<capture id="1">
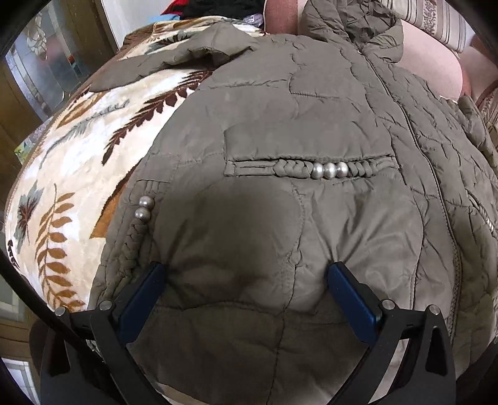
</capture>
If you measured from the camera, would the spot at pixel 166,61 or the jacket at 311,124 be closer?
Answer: The jacket at 311,124.
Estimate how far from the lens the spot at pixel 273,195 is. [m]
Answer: 0.114 m.
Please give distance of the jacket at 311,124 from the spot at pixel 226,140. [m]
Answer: 0.069 m.
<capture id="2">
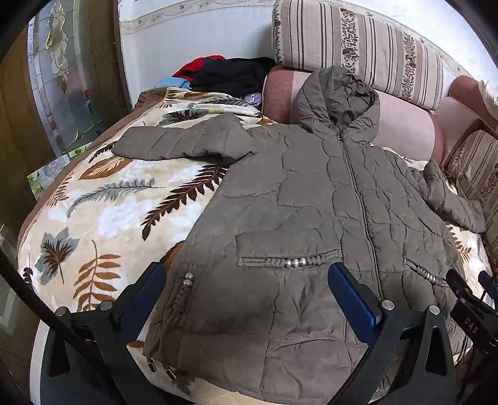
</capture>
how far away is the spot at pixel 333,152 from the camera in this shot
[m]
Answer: 0.428 m.
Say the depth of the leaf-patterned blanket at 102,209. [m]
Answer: 0.304 m.
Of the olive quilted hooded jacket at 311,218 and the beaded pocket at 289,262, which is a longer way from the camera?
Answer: The olive quilted hooded jacket.
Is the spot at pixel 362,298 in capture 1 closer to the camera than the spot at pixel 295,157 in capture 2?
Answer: Yes.
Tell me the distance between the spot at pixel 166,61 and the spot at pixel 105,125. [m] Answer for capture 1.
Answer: 0.148 m.
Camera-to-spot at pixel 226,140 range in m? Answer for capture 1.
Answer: 0.136 m.
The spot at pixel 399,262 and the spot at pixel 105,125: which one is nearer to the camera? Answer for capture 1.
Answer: The spot at pixel 399,262.
